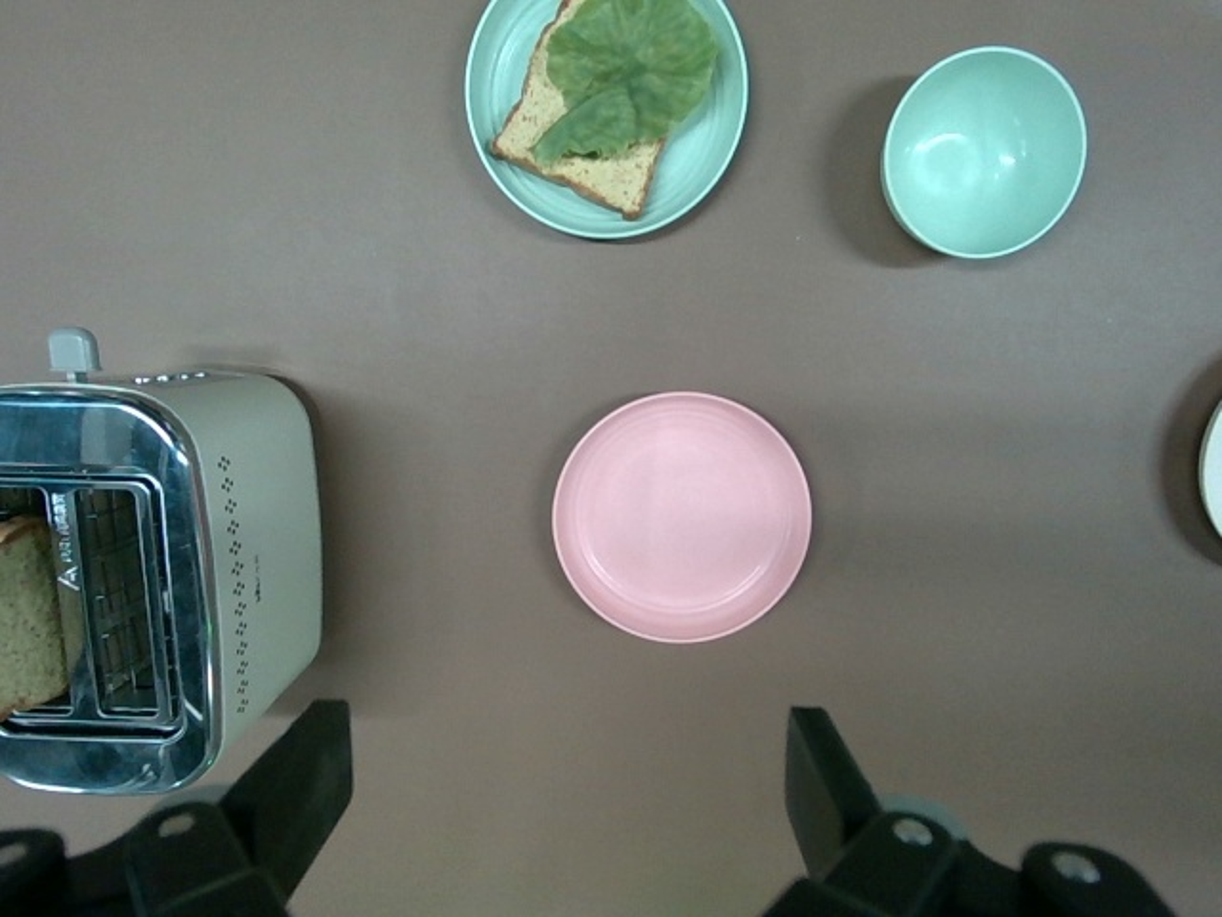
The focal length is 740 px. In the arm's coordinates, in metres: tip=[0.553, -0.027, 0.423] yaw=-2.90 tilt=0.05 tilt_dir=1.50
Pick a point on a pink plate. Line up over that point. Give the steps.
Pink plate: at (682, 518)
Where the gripper would land: (613, 470)
Error right in the image ≈ 0.054 m
Error up in the image ≈ -0.041 m
Image right, in the arm's axes = (cos(yaw), sin(yaw)) = (cos(-2.90), sin(-2.90)) = (-0.971, -0.239)
Image up, in the arm's axes = (-sin(yaw), cos(yaw)) = (0.239, -0.971)
Move = error right × image right + error up × image up = 0.054 × (-0.971, -0.239) + (-0.041) × (0.239, -0.971) = (-0.062, 0.027) m
Goal = tip + move = (0.553, -0.027) + (-0.062, 0.027) = (0.491, 0.000) m
Distance to move = √((-0.062)² + 0.027²) = 0.068 m
Lined up before moving (within 0.02 m)? 0.068 ≥ 0.02, so no
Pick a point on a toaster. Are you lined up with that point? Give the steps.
Toaster: at (153, 572)
Where the gripper would land: (613, 470)
Error right in the image ≈ -0.264 m
Error up in the image ≈ -0.030 m
Image right, in the arm's axes = (cos(yaw), sin(yaw)) = (cos(-2.90), sin(-2.90)) = (-0.971, -0.239)
Image up, in the arm's axes = (-sin(yaw), cos(yaw)) = (0.239, -0.971)
Move = error right × image right + error up × image up = -0.264 × (-0.971, -0.239) + (-0.030) × (0.239, -0.971) = (0.249, 0.092) m
Goal = tip + move = (0.553, -0.027) + (0.249, 0.092) = (0.802, 0.065) m
Distance to move = √(0.249² + 0.092²) = 0.265 m
Lined up (within 0.02 m)? 0.265 ≥ 0.02, so no
